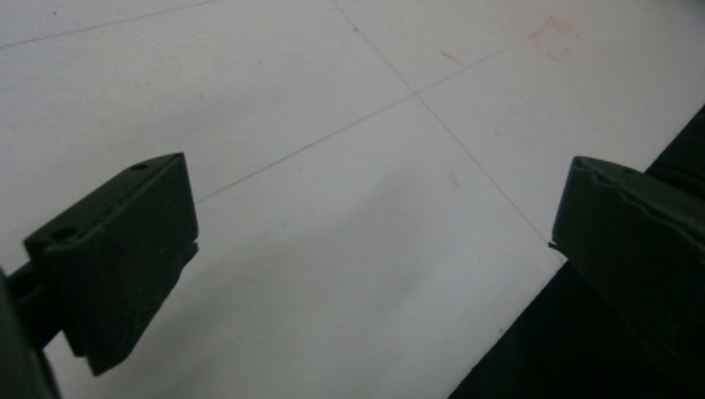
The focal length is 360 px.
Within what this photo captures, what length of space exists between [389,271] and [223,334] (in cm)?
6.3

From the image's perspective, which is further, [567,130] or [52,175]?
[567,130]

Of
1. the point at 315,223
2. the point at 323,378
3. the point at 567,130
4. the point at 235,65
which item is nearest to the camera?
the point at 323,378

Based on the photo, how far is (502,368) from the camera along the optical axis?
0.435ft

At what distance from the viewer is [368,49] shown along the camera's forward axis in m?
0.192

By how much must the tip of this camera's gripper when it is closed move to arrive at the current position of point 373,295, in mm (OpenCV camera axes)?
(3, 40, 26)

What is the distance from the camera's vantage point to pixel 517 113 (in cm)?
20.2

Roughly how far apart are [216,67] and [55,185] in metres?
0.078

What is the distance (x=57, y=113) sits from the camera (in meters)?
0.131

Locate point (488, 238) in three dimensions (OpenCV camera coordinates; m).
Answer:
(0.060, 0.017, 0.159)

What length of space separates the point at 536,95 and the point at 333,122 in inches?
5.15

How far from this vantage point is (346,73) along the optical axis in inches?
7.07

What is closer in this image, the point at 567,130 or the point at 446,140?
the point at 446,140

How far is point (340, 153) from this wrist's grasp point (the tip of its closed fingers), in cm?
5.3

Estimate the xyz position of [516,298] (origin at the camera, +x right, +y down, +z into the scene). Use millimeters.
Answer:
(68, 41, 149)

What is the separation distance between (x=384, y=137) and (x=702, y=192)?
196 mm

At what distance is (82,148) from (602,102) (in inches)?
11.02

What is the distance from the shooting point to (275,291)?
124 millimetres

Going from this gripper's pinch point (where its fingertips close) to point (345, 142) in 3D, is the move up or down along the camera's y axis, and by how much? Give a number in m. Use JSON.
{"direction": "up", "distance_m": 0.021}

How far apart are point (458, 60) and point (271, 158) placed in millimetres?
129

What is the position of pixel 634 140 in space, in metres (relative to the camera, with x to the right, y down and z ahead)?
(0.174, -0.037, 0.221)

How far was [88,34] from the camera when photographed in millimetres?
150

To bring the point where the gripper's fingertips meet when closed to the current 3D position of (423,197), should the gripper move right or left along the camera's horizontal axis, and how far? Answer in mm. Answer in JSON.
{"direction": "right", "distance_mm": 26}

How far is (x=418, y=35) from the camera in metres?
0.208

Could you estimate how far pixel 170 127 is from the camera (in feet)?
0.463

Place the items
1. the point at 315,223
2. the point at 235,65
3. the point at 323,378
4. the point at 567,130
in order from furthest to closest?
the point at 567,130 → the point at 235,65 → the point at 315,223 → the point at 323,378

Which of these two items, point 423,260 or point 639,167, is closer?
point 423,260
